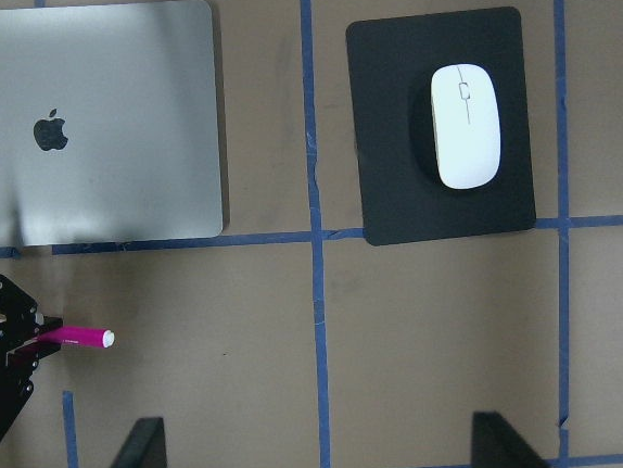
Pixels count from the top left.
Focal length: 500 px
### For the next grasp on the magenta pen near (x=74, y=336), shift left or shift right?
Left

### how far sideways is the white mouse near (x=462, y=92) from the tool tip
(in cm)
Right 14.8cm

### Along the approach axis, how far is the white mouse near (x=462, y=92) ahead of the jaws, in cm?
Approximately 30.1cm

### How far back from the lens is the magenta pen near (x=74, y=336), in cm?
Approximately 42.5cm

